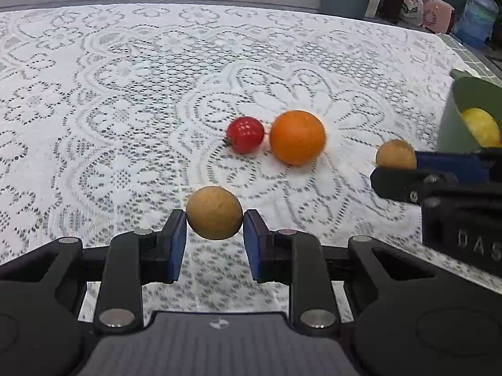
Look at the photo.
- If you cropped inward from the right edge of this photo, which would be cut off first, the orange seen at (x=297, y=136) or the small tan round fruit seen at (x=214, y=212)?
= the orange
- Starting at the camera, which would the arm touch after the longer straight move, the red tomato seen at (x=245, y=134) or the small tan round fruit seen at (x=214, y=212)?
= the red tomato
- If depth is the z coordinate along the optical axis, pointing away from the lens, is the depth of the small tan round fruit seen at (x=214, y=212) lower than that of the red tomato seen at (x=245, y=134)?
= yes
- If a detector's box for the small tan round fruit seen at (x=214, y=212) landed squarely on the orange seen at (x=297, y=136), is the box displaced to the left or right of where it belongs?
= right
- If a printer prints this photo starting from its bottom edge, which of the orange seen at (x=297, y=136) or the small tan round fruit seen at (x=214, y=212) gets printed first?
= the small tan round fruit
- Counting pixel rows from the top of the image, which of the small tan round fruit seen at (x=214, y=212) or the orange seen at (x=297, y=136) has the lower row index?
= the orange
